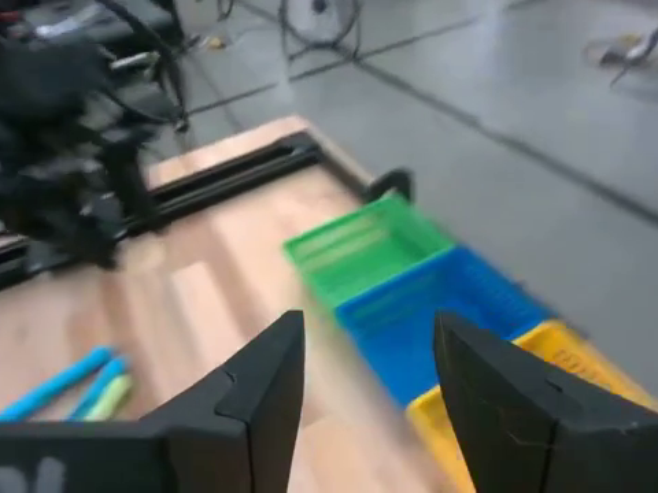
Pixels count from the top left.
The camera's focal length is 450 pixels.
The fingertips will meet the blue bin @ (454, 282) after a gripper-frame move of 4.9 inches to the right, 5.7 inches down and 13.2 inches forward.
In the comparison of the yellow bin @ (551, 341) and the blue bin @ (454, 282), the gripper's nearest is the yellow bin.
